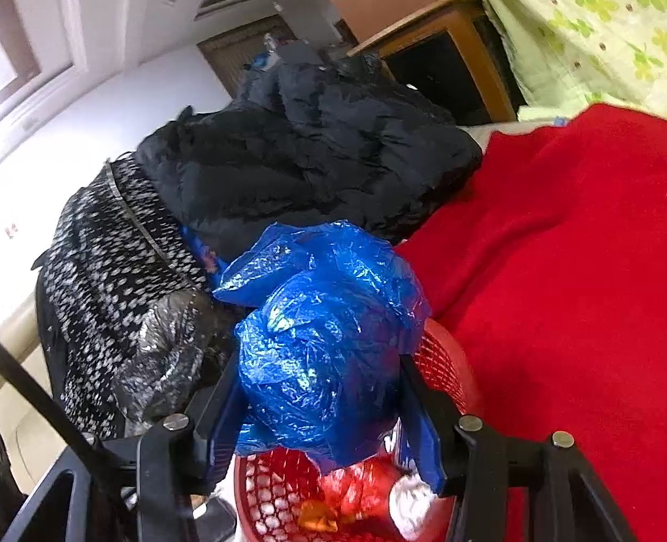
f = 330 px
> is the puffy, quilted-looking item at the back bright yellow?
no, it's black
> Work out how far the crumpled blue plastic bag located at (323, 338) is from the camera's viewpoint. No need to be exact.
About 10 cm.
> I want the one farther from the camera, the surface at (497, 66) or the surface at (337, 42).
The surface at (337, 42).
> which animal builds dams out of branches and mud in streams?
a beaver
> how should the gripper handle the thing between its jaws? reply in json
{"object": "crumpled plastic bag", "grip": "gentle but secure", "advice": "move slowly and open the jaws fully so the thin plastic doesn't snag or tear"}
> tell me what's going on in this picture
a gripper is holding a crumpled blue plastic bag above a red basket, with a red cloth to the right and dark fabric items piled behind.
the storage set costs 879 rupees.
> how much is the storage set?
it costs 879 rupees.
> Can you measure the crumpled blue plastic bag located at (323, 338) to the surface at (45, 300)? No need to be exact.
About 78 cm.
